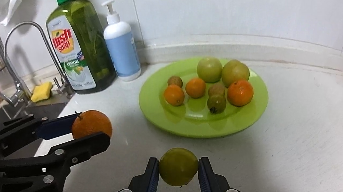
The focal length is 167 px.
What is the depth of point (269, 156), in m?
0.190
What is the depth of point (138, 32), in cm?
36.8
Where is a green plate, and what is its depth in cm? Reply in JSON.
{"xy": [252, 120], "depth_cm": 21.3}
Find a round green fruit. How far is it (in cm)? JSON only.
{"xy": [178, 166], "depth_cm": 11.1}
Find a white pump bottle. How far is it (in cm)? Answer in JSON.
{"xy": [121, 50], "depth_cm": 30.8}
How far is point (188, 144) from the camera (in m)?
0.223
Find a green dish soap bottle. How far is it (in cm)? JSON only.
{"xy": [78, 50], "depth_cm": 27.3}
